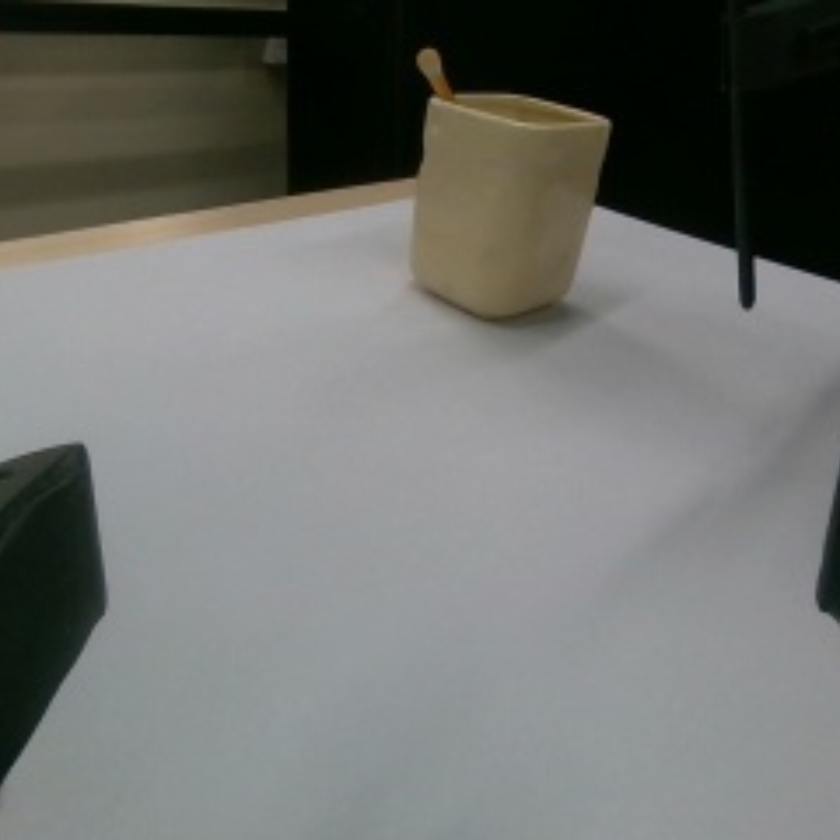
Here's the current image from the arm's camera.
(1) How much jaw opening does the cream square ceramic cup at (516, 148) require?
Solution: Roughly 9.8 cm.
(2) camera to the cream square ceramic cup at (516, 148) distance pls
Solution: The depth is 38.4 cm.
